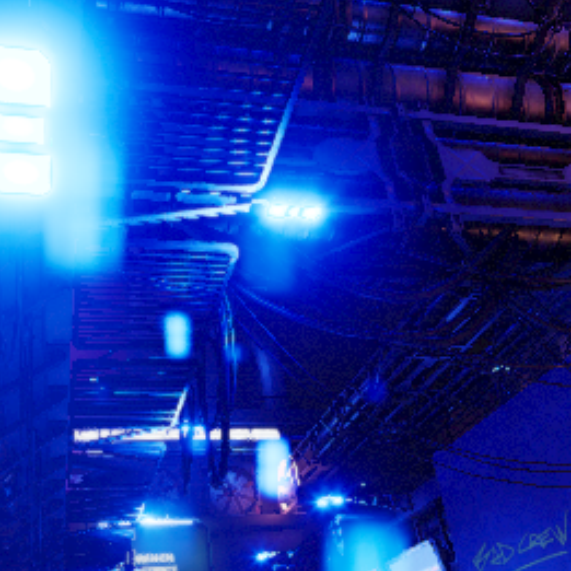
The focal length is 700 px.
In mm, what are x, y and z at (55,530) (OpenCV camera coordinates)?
(-6437, 6880, 18287)

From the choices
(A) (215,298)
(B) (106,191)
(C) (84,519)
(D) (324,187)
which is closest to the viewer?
(B) (106,191)

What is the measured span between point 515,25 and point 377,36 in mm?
2845

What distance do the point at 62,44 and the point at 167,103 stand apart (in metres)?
6.45

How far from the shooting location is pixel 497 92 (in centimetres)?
1527

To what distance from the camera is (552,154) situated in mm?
14996

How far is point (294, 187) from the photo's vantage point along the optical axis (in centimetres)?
1262

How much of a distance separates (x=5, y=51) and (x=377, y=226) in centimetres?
1036

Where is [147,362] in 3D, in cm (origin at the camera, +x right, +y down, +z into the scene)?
(-248, 141, 1225)

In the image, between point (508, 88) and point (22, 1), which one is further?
point (508, 88)

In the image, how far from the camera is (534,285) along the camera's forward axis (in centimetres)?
1370

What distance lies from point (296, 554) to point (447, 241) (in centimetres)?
1894

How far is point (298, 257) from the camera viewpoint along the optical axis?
12.0 m

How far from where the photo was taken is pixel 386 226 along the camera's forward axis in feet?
40.4

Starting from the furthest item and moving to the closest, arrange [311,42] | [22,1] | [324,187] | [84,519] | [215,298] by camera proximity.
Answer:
[84,519]
[324,187]
[215,298]
[311,42]
[22,1]

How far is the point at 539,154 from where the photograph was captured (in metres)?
14.9

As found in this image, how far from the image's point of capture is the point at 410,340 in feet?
39.2

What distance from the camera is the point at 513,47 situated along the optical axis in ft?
48.3

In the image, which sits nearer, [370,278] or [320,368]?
[370,278]

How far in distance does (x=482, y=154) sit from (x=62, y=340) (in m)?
8.34

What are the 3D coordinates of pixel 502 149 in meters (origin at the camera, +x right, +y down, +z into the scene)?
(4.12, -2.48, 14.64)

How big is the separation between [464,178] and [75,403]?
332 inches

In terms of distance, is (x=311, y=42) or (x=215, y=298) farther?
(x=215, y=298)
